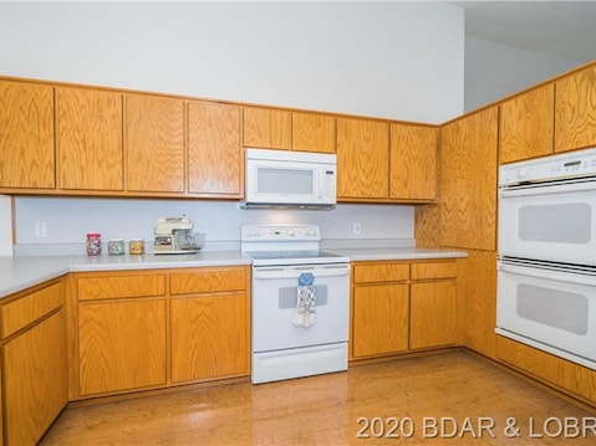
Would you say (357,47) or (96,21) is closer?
(96,21)

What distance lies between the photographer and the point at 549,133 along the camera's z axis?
214 centimetres

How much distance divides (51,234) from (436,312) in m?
3.11

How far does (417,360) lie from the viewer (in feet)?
8.70

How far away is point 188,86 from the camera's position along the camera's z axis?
8.32ft

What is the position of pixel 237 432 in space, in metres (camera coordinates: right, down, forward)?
(-0.34, 1.14, 1.67)

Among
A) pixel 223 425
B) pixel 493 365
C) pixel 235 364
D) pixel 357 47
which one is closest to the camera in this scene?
pixel 223 425

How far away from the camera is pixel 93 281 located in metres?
1.80

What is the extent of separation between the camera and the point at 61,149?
6.42ft

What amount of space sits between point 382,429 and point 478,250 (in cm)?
165

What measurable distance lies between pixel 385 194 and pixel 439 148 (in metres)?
0.74

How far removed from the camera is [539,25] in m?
3.59

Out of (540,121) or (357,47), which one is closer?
(540,121)

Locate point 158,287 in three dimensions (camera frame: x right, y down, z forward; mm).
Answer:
(-899, 414, 1929)

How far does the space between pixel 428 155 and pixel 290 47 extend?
1.63 m

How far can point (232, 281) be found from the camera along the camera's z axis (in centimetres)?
212

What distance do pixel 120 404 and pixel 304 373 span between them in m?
1.22

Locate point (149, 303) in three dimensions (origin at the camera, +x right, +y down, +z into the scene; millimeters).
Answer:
(-947, 513, 1909)

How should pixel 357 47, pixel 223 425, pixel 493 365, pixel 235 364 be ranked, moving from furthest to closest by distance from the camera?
pixel 357 47 → pixel 493 365 → pixel 235 364 → pixel 223 425

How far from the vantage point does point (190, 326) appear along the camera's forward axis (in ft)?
6.59

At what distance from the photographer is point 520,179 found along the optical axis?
90.5 inches

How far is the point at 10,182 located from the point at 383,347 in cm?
290
